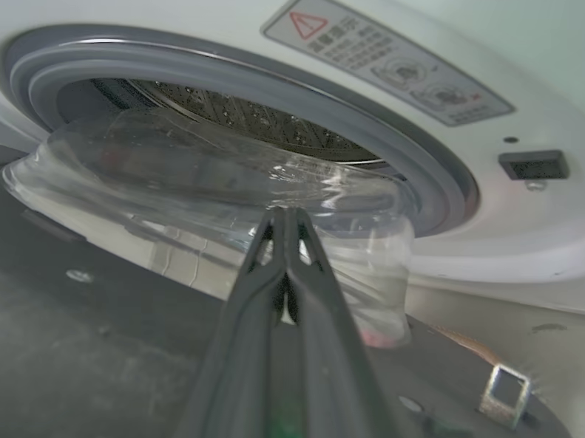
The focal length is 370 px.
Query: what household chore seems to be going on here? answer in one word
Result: laundry
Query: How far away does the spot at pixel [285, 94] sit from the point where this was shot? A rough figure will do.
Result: Somewhere near 15 cm.
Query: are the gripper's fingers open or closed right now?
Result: pretty much closed
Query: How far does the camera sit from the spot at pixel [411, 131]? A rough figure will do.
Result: The depth is 16 cm.
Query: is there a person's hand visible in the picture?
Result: no, there's no hand in view.
